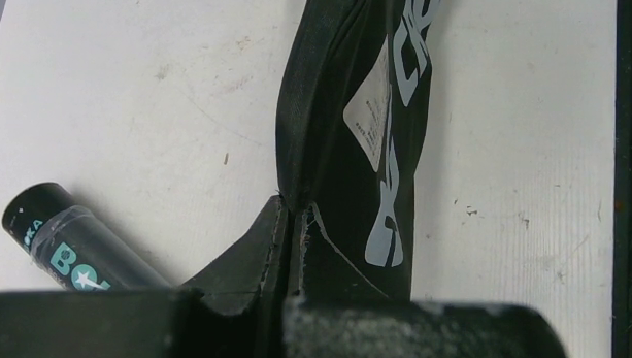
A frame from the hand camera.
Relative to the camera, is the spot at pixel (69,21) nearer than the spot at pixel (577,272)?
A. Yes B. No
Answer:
B
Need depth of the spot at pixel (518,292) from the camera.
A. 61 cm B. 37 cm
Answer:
B
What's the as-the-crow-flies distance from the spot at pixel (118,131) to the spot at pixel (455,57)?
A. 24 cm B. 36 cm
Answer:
B
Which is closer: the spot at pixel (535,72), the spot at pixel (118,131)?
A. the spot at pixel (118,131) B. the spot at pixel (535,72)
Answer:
B
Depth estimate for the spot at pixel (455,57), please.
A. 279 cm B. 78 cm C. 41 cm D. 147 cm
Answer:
C
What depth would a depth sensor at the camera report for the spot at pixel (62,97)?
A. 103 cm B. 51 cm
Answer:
B
